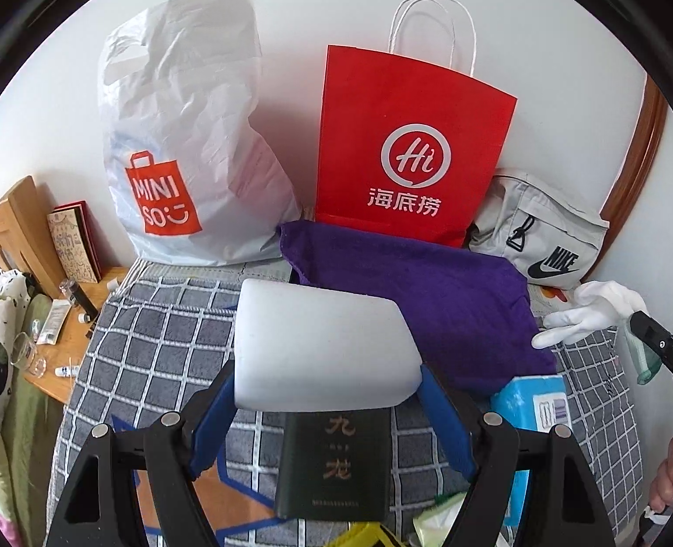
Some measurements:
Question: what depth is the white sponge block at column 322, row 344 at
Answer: 9.7cm

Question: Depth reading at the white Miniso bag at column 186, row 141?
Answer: 18.9cm

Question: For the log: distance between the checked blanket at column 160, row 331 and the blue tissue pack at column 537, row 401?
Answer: 41.7cm

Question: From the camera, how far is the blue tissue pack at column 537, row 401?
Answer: 19.1cm

